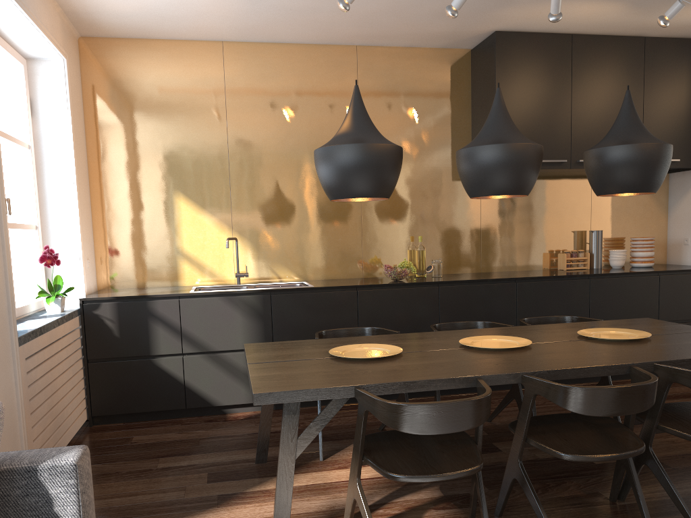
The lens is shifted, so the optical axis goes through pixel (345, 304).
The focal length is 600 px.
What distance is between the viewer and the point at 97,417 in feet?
13.5

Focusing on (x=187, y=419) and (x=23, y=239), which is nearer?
(x=187, y=419)

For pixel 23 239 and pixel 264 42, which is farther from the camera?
pixel 23 239

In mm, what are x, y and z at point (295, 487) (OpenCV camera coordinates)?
(-252, 922, 2988)

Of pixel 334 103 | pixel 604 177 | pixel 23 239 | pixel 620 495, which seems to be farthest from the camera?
pixel 23 239

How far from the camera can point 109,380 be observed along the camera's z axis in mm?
4080

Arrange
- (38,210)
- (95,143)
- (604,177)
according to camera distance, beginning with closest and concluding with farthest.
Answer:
(604,177), (38,210), (95,143)

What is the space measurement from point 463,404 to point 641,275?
3.46 m

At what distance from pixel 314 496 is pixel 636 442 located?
1454 mm

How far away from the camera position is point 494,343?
119 inches

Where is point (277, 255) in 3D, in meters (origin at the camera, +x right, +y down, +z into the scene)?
(-0.56, -0.40, 4.91)

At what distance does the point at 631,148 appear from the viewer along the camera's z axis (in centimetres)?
284

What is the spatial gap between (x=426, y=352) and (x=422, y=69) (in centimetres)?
306

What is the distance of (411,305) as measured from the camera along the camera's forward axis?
4450 millimetres

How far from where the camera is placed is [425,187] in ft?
16.7

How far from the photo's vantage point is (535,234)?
5349 mm

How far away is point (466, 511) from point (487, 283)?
2.25 meters

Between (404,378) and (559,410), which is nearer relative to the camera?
(404,378)

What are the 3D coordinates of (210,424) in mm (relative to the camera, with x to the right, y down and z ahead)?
(-916, 822, 4060)

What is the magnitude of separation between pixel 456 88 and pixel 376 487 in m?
3.54

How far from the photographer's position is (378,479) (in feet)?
10.0

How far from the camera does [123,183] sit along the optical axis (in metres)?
4.62

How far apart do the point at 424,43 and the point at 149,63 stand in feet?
7.18
